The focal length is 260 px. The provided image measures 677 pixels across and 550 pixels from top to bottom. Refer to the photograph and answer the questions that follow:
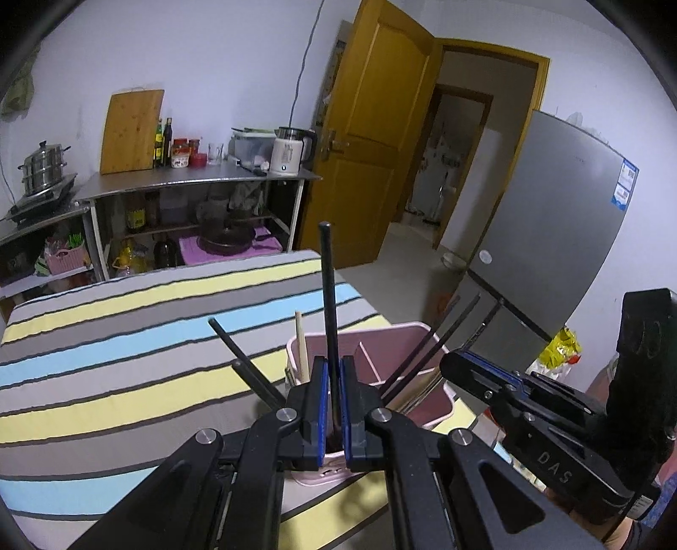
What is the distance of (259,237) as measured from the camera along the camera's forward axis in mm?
1286

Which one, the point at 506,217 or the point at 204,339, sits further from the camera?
the point at 506,217

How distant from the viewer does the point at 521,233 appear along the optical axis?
0.777 metres

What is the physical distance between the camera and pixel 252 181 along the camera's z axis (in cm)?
129.3

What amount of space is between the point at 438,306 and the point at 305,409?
1953 mm

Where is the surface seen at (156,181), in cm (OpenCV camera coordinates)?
(-73.2, -46.6, 80.1)

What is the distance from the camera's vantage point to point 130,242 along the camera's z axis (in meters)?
1.080

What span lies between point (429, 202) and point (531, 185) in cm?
309.5

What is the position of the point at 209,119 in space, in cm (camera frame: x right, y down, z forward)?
(-68.3, -95.5, 105.0)

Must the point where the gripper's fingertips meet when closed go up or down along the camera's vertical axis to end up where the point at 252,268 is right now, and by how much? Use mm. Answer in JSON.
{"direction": "up", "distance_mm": 90}

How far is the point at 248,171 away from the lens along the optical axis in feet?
3.573

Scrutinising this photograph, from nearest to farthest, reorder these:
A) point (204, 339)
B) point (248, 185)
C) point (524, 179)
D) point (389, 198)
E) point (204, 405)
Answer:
1. point (204, 405)
2. point (204, 339)
3. point (524, 179)
4. point (248, 185)
5. point (389, 198)

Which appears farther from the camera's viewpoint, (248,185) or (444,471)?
(248,185)

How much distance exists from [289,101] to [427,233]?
2.653m

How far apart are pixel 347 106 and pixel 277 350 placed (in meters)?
1.356

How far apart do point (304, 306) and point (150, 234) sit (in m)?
1.253

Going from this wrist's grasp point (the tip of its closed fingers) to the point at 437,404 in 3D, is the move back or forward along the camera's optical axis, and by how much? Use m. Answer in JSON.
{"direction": "forward", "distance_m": 0.102}

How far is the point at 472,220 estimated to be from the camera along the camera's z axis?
2468 millimetres

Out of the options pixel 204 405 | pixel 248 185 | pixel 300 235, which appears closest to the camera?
pixel 204 405

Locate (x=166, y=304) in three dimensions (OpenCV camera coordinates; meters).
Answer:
(-0.279, 0.016, 0.364)

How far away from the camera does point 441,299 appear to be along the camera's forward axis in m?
1.938

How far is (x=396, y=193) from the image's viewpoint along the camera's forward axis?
6.019ft

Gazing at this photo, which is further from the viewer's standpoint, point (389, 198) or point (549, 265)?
point (389, 198)

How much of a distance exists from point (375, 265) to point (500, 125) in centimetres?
201.7

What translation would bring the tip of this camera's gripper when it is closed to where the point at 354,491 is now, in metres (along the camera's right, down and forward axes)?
(0.021, 0.177, 0.091)

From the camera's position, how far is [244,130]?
3.493ft

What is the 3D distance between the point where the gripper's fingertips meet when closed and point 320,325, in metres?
0.294
